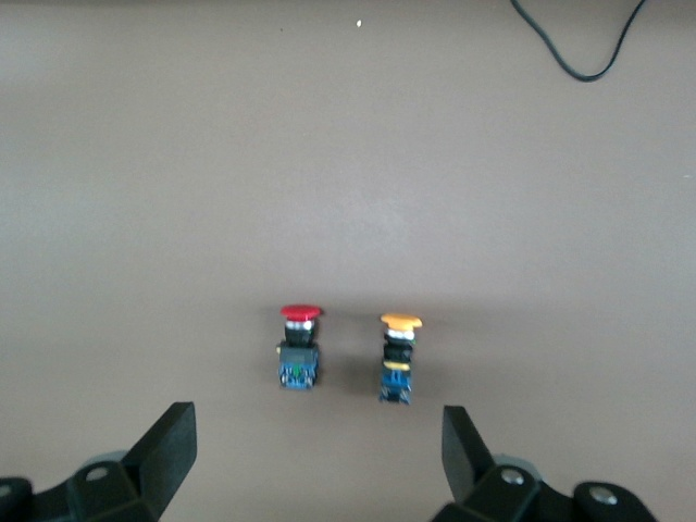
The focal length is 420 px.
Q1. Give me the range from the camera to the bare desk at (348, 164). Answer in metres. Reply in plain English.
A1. Along the camera's viewing axis, the bare desk at (348, 164) is 0.425 metres out.

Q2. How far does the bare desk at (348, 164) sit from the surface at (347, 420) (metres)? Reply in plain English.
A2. Between the surface at (347, 420) and the bare desk at (348, 164), the distance is 0.260 metres.

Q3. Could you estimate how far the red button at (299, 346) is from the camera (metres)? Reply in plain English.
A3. The photo places the red button at (299, 346) at a depth of 0.408 metres.

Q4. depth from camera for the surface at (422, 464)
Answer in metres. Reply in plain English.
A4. From the viewpoint of this photo, the surface at (422, 464) is 0.424 metres away.

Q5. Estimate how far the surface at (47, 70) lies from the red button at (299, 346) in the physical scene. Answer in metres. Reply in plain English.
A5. Taking depth into account, the red button at (299, 346) and the surface at (47, 70) are 0.403 metres apart.

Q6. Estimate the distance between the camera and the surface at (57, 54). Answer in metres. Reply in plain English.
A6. The camera is separated from the surface at (57, 54) by 0.449 metres.

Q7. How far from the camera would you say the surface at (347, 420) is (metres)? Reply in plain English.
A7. From where the picture was taken, the surface at (347, 420) is about 0.430 metres away.

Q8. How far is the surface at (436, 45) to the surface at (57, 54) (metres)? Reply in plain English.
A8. The surface at (436, 45) and the surface at (57, 54) sit about 0.403 metres from each other.

